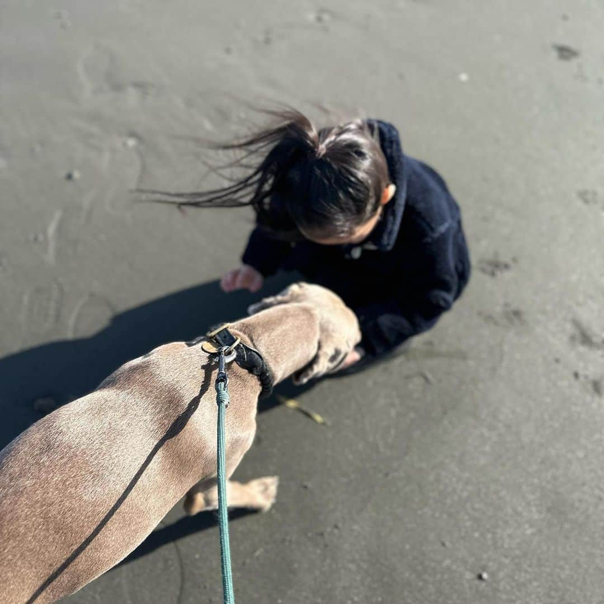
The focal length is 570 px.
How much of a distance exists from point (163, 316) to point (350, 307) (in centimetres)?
96

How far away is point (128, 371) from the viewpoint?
183cm

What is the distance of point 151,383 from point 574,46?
3732 millimetres

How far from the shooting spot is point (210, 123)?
3.58m

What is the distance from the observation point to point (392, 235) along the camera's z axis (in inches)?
89.6

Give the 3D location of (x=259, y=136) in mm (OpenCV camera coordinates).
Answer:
(-163, -638, 2205)

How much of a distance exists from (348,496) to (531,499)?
785 millimetres

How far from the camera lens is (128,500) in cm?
164

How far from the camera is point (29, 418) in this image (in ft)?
8.53

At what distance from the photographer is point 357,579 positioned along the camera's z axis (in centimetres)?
229

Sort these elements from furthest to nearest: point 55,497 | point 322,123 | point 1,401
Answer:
1. point 322,123
2. point 1,401
3. point 55,497

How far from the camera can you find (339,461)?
2576mm

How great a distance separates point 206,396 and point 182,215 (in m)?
1.69

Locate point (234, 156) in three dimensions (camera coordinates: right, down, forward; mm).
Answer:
(-324, -697, 2742)

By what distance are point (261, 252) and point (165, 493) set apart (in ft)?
4.37

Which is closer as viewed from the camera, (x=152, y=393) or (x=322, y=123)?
(x=152, y=393)

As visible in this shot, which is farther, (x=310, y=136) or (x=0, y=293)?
(x=0, y=293)

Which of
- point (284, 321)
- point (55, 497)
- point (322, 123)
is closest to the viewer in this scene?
point (55, 497)

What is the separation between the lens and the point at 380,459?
257 centimetres

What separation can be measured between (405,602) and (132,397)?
138 centimetres

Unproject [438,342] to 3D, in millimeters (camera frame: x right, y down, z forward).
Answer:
(691, 205, 2885)

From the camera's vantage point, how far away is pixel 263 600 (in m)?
2.26

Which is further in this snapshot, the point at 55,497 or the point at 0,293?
the point at 0,293
